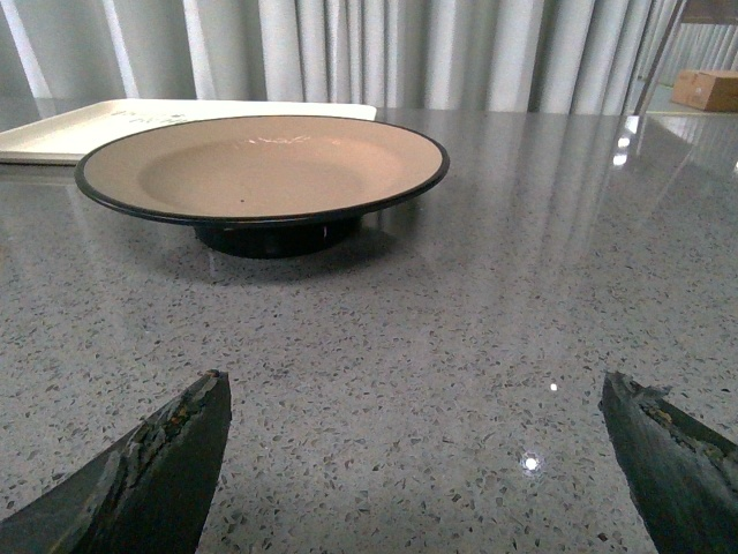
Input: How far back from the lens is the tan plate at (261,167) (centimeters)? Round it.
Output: Looks like 35 cm.
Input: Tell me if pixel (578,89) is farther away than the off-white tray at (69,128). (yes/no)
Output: yes
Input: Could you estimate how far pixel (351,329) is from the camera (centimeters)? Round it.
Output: Depth: 21 cm.
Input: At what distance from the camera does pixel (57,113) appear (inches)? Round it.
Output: I'd estimate 24 in.
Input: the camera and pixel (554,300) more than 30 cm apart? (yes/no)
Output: no
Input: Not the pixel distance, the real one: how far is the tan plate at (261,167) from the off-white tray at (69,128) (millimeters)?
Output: Roughly 338 mm.
